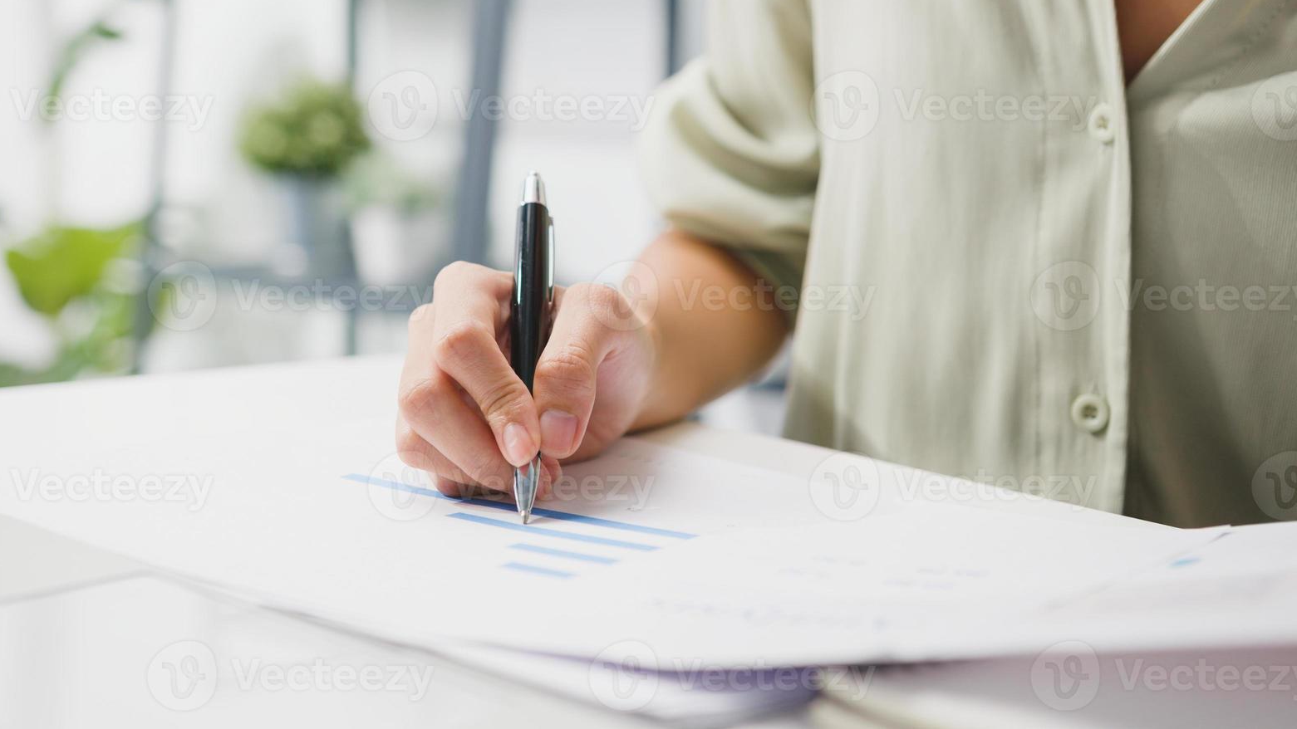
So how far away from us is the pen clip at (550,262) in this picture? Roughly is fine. 0.54 m.
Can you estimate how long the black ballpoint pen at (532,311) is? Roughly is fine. 0.13 m.
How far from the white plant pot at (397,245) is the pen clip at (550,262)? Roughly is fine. 1.17 m.
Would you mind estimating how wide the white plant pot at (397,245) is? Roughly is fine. 0.11 m.
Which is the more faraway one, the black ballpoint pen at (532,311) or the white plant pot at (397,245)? The white plant pot.
